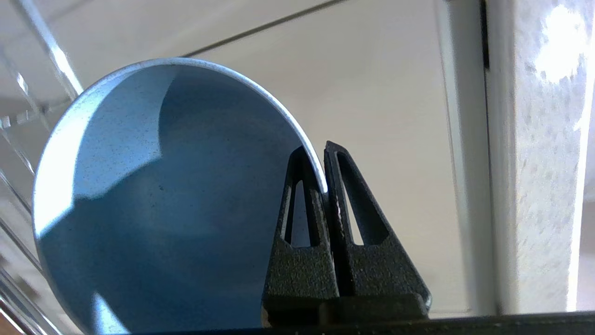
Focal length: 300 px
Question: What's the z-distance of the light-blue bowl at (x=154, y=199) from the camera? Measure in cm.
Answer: 17.1 cm.

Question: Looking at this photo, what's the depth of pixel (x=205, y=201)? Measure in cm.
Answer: 17.7 cm.

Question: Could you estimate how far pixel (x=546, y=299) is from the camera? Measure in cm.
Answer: 24.7 cm.

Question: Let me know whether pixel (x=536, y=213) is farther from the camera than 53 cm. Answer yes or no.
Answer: No.

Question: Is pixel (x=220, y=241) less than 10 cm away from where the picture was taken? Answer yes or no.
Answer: No.

